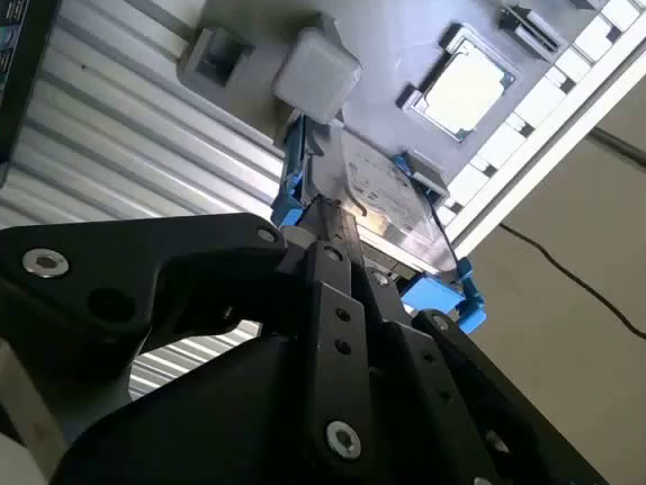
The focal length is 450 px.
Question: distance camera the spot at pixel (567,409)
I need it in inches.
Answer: Roughly 72.8 inches.

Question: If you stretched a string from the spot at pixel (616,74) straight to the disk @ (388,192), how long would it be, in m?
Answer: Around 0.201 meters.

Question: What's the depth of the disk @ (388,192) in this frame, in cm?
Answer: 26.6 centimeters, roughly.

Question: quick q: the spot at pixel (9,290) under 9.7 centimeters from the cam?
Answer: yes

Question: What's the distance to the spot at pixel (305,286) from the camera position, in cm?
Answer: The camera is 10.6 centimeters from the spot at pixel (305,286).

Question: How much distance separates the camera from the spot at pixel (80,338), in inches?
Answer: Maybe 2.5 inches.

